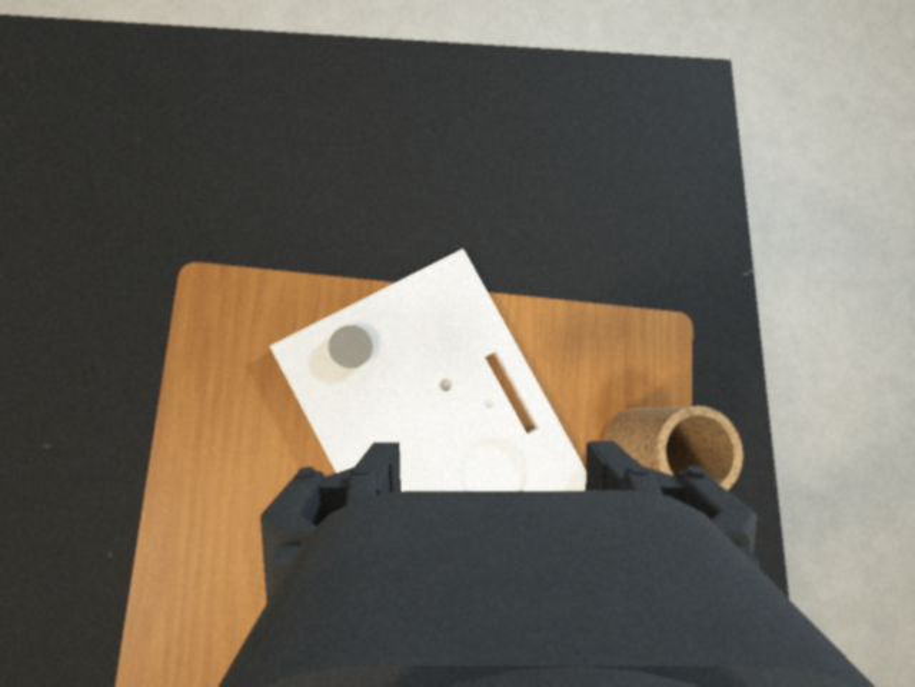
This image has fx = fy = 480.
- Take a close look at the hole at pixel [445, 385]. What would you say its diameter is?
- 1 centimeter
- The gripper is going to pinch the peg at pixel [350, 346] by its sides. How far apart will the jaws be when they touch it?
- 3 centimeters
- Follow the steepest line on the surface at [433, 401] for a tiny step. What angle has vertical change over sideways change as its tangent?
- 0°
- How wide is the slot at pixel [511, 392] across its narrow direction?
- 1 centimeter
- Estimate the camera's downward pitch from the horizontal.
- 80°
